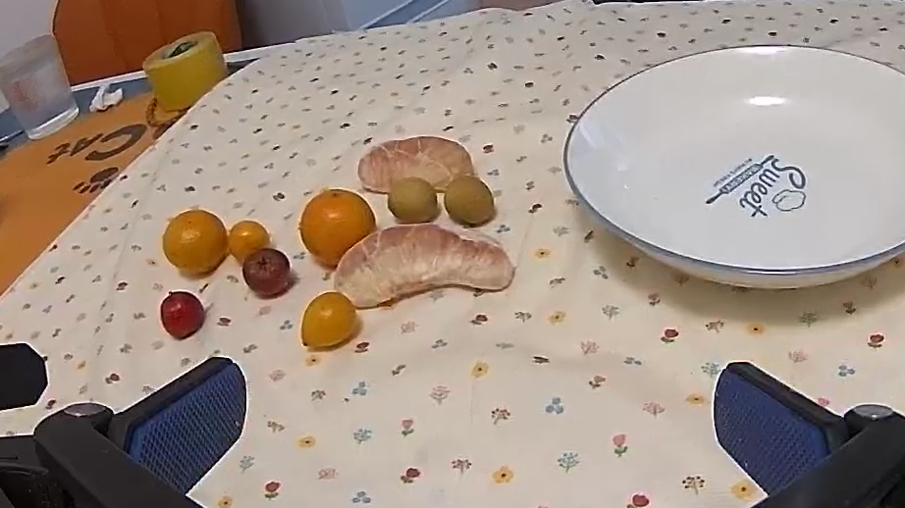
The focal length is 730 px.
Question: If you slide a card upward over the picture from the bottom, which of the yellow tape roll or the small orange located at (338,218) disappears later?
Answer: The yellow tape roll.

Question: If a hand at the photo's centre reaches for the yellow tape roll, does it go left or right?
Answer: Left.

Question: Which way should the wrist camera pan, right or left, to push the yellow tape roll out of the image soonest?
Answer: Right.

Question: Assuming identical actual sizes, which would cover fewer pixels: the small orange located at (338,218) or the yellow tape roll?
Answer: The yellow tape roll.

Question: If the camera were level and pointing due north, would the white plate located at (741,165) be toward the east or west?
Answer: East.

